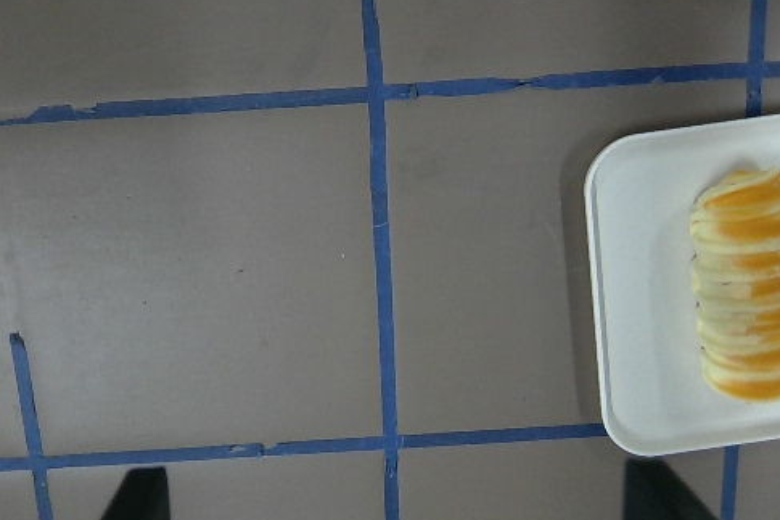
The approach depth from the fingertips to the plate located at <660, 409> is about 337 millimetres.
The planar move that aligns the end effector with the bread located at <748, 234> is 232 millimetres to the right and 11 millimetres up.
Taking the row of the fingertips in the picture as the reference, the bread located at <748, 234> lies above it.
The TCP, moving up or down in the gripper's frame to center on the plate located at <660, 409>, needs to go 116 millimetres down.
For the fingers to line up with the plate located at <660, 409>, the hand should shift 207 millimetres to the right.
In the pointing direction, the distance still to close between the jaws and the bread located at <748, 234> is 287 millimetres.
